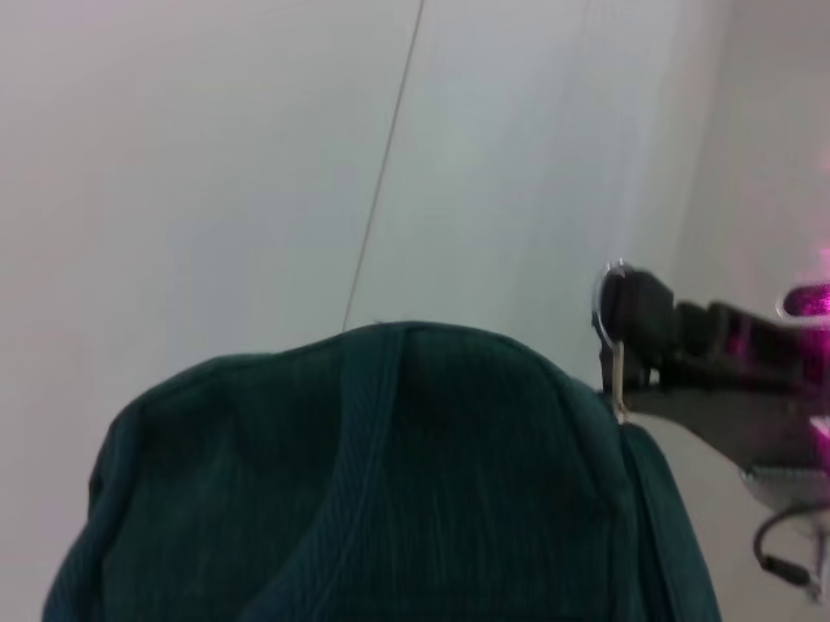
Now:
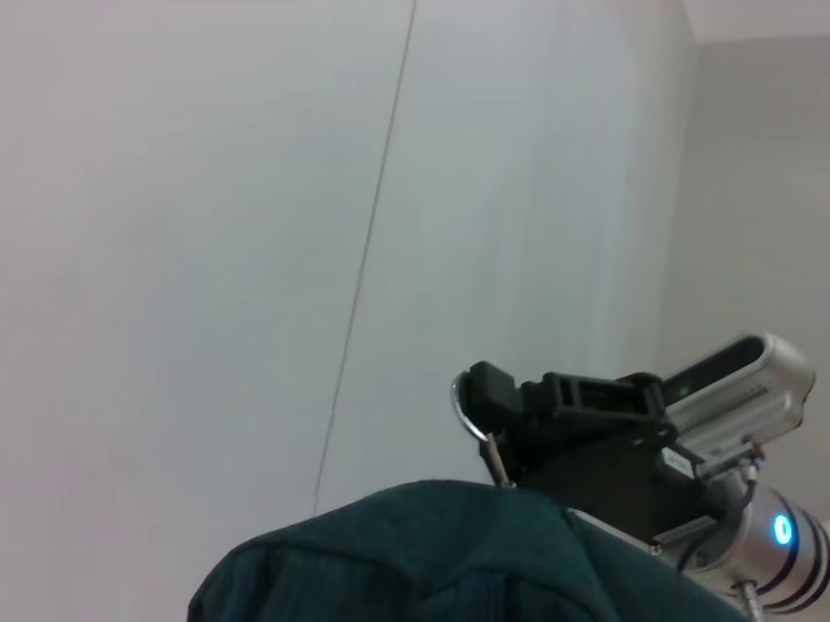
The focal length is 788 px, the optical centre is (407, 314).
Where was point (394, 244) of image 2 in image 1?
[420, 145]
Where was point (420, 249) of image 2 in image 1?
[446, 153]
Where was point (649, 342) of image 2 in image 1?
[668, 272]
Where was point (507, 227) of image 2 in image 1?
[537, 137]
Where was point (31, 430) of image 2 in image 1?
[26, 316]
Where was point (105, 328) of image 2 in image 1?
[108, 210]
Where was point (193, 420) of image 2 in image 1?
[201, 318]
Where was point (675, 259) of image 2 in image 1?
[702, 187]
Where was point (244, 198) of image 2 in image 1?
[262, 78]
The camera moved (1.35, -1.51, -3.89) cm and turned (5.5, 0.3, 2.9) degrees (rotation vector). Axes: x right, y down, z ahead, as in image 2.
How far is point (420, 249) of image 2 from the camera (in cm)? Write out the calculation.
Same point in image 1: (446, 153)
Lens distortion: small
With the camera's turn undone = (446, 153) rotated by (-5.5, -0.3, -2.9) degrees = (435, 229)
Shift in y = 229 - 249 = -20 px
Pixels from centre = 229 - 314 = -85 px
Depth = (focal length · move down - pixels from centre · move ahead) / shift = (788 · (-1.51) - (-85) · (-3.89)) / (-20) = (-1189.88 - 330.65) / (-20) = -1520.53 / (-20) = 76.0 cm
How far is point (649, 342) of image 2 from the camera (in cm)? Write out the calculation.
Same point in image 1: (668, 272)
Lens distortion: small
With the camera's turn undone = (668, 272) rotated by (-5.5, -0.3, -2.9) degrees = (663, 335)
Shift in x = 663 - 649 = 14 px
Pixels from centre = 663 - 407 = 256 px
Depth = (focal length · move right - pixels from centre · move ahead) / shift = (788 · 1.35 - 256 · (-3.89)) / 14 = (1063.8 - (-995.84)) / 14 = 2059.64 / 14 = 147.1 cm
